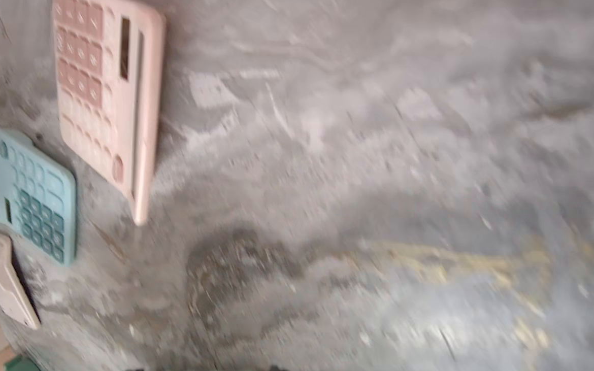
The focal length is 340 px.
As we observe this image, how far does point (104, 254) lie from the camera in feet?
1.01

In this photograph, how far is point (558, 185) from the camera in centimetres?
15.7

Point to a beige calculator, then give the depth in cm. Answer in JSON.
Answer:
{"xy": [4, 284], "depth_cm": 39.8}

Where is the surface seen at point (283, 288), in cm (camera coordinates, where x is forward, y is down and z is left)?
(22.4, 6.2, 1.1)

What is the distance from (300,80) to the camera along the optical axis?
18.1cm

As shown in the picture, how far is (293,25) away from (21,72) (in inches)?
11.39

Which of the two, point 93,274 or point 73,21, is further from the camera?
point 93,274

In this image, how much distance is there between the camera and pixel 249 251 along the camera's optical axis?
228 millimetres

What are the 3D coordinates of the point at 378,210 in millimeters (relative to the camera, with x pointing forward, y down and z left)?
(185, 12, -38)

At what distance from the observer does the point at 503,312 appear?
0.581 ft

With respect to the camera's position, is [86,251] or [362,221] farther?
[86,251]

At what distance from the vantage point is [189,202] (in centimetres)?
23.8

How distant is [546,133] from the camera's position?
0.503ft

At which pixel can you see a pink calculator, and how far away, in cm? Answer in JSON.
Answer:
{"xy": [103, 99], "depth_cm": 21.1}

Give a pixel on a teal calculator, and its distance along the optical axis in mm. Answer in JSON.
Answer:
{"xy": [25, 194], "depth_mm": 303}

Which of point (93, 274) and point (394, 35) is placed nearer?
point (394, 35)

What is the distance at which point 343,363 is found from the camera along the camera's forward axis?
0.726ft

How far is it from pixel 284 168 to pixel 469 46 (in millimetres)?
94

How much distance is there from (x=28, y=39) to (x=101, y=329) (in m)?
0.30

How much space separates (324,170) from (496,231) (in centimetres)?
7.5
